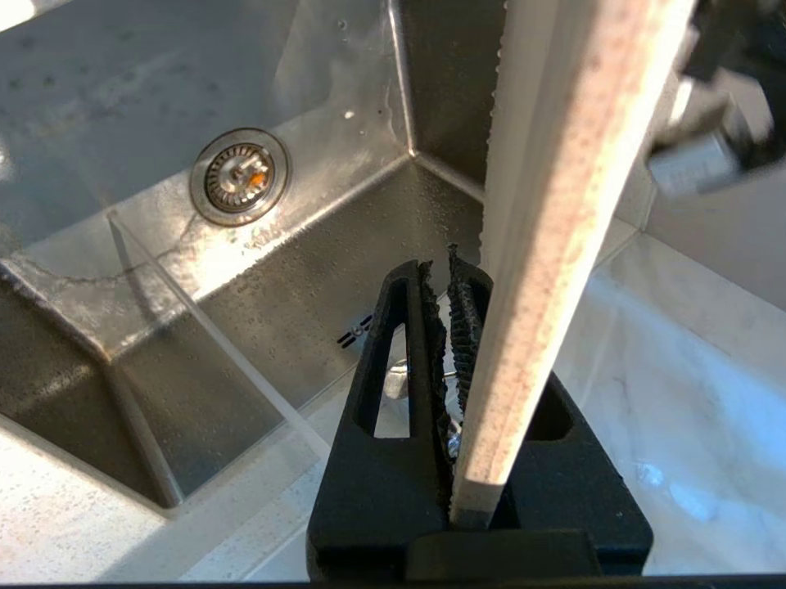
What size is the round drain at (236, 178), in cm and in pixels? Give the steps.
Physical size ≈ 11.8 cm
Edge pixels: (209, 220), (268, 133)
Apparent size = √((268 − 209)² + (220 − 133)²) = 105 px
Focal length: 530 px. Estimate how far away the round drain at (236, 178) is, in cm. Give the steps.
Distance = focal length × physical size ÷ apparent size = 530 × 11.8 ÷ 105 = 59.6 cm
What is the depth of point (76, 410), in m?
0.454
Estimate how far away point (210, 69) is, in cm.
49.7
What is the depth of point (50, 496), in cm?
37.3
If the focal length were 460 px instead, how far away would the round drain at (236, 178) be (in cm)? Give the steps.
Distance = focal length × physical size ÷ apparent size = 460 × 11.8 ÷ 105 = 51.7 cm
